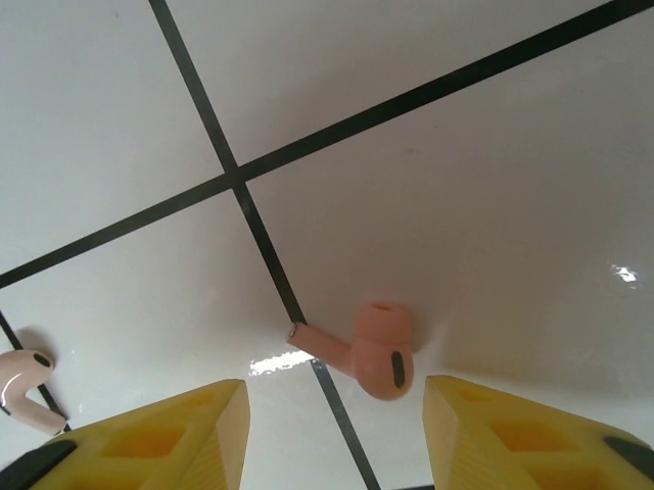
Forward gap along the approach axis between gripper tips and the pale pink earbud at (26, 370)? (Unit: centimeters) About 2.8 centimeters.
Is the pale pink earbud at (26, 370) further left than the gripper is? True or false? True.
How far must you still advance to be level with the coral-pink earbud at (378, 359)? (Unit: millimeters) About 8 millimeters.
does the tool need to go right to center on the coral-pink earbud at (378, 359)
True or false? True.
